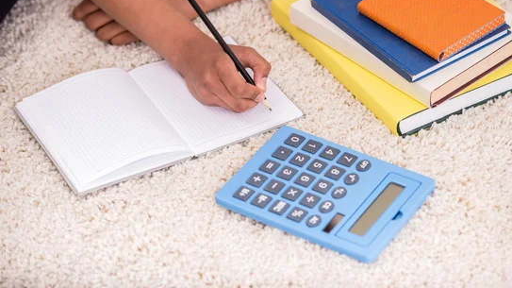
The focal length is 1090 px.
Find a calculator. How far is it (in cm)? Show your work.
Location: (325, 193)
Edges: (227, 181), (416, 210)
Apparent span = sqrt((416 - 227)^2 + (210 - 181)^2) = 191 px
True span ≈ 19.5 cm
Distance from the camera = focal length * true span / apparent span = 1090 * 19.5 / 191 = 111.3 cm
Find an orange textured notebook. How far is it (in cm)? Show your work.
Location: (431, 12)
Edges: (361, 1), (499, 25)
Apparent span = sqrt((499 - 361)^2 + (25 - 1)^2) = 140 px
True span ≈ 15.6 cm
Distance from the camera = focal length * true span / apparent span = 1090 * 15.6 / 140 = 121.5 cm
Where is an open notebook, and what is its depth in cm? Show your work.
Location: (137, 124)
Edges: (29, 127), (301, 112)
Apparent span = sqrt((301 - 29)^2 + (127 - 112)^2) = 272 px
True span ≈ 30.0 cm
Distance from the camera = focal length * true span / apparent span = 1090 * 30.0 / 272 = 120.2 cm
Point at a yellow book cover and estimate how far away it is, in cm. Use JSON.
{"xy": [371, 83], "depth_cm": 122.0}
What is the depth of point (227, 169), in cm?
117.1
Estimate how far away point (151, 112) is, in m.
1.21
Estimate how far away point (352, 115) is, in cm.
122.7
